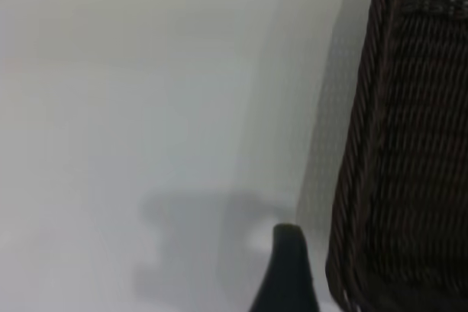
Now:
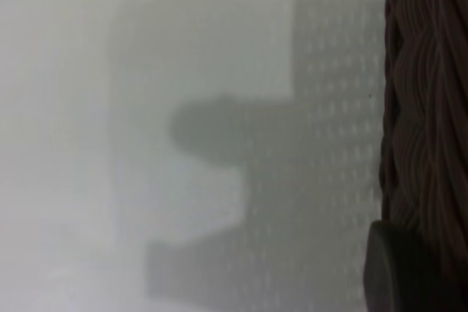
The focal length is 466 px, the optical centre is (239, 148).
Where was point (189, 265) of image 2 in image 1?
[261, 78]
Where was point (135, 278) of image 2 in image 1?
[231, 76]
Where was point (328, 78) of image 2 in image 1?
[362, 7]
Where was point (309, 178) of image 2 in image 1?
[338, 53]
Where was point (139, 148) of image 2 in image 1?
[252, 12]
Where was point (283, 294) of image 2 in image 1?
[307, 105]
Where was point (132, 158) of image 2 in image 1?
[247, 16]
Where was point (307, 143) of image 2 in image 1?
[342, 35]
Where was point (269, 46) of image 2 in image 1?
out of view
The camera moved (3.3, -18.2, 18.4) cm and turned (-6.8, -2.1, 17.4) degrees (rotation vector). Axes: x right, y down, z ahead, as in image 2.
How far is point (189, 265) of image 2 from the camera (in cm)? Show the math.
In image 1: (261, 78)
Lens distortion: small
Without the rotation = (261, 78) rotated by (6.8, 2.1, -17.4) degrees = (248, 15)
Shift in y = 15 − 265 = -250 px
Pixels from centre = 15 − 148 = -133 px
Depth = (focal length × move down − pixels from centre × move ahead) / shift = (466 × (-18.2) − (-133) × 18.4) / (-250) = (-8481.2 − (-2447.2)) / (-250) = -6034 / (-250) = 24.1 cm
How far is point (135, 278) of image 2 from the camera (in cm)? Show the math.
In image 1: (231, 76)
Lens distortion: small
Without the rotation = (231, 76) rotated by (6.8, 2.1, -17.4) degrees = (218, 22)
Shift in y = 22 − 278 = -256 px
Pixels from centre = 22 − 148 = -126 px
Depth = (focal length × move down − pixels from centre × move ahead) / shift = (466 × (-18.2) − (-126) × 18.4) / (-256) = (-8481.2 − (-2318.4)) / (-256) = -6162.8 / (-256) = 24.1 cm
